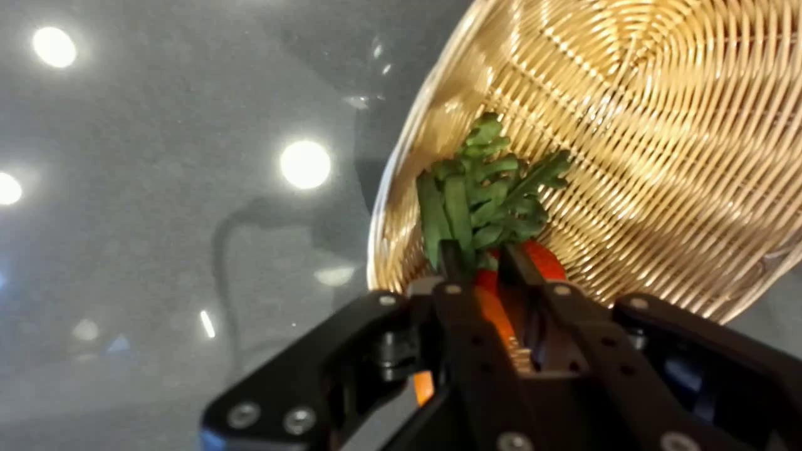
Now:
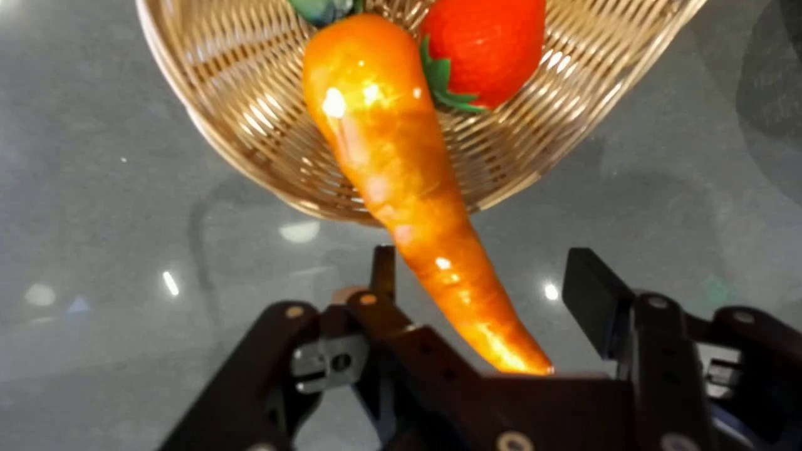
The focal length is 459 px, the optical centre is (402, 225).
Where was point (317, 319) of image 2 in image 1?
on the gripper
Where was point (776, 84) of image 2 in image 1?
out of view
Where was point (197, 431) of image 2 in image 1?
on the gripper
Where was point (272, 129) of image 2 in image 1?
hidden
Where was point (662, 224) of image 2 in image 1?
hidden
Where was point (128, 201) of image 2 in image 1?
hidden
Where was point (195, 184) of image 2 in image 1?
hidden
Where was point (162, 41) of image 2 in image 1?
hidden
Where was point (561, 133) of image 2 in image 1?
hidden
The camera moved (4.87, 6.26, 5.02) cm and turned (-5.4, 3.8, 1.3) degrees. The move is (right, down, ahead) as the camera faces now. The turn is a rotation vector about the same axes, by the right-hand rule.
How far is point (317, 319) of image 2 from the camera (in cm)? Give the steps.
Match in image 1: it moves with the camera, so can't triangulate
Depth by eye ≈ 11.3 cm
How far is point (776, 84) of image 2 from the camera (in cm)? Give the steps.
Match in image 1: out of view, so can't triangulate
Depth by eye ≈ 21.8 cm
